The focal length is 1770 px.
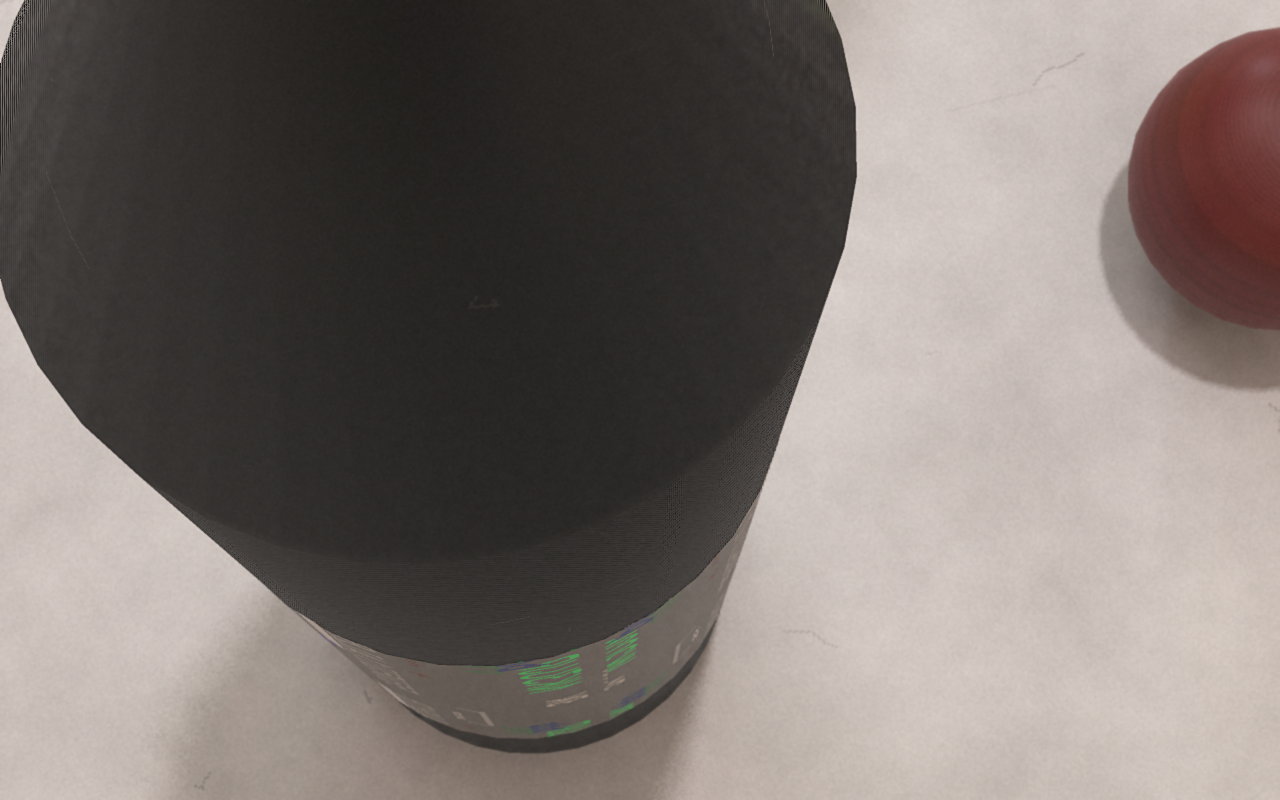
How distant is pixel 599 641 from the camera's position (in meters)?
0.243

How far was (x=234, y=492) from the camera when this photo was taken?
0.537ft

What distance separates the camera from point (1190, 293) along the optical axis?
39.1 centimetres

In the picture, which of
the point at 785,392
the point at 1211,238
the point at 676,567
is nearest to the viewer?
the point at 785,392

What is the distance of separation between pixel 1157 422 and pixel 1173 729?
0.071 m

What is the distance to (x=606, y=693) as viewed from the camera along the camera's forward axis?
30.6 cm

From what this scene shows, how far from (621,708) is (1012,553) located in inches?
4.33

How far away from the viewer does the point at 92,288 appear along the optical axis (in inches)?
6.14

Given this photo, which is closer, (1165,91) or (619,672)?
(619,672)

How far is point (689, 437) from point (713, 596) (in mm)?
130

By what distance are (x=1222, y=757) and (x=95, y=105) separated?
321 millimetres

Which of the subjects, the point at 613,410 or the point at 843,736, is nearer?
the point at 613,410

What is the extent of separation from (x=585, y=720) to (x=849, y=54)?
0.615 ft

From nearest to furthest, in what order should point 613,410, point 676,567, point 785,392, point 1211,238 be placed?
point 613,410, point 785,392, point 676,567, point 1211,238

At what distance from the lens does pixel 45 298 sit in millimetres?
165

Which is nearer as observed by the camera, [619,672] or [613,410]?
[613,410]

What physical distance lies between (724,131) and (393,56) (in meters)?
0.037

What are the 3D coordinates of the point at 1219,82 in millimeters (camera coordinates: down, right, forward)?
(-67, 122, 374)

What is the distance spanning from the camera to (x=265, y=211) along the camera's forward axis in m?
0.137

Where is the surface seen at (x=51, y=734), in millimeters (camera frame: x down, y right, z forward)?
(74, -130, 391)

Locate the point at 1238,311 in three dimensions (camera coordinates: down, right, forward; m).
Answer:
(-0.019, 0.130, 0.385)

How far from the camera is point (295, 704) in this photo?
39.3 cm

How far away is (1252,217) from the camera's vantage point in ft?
1.202
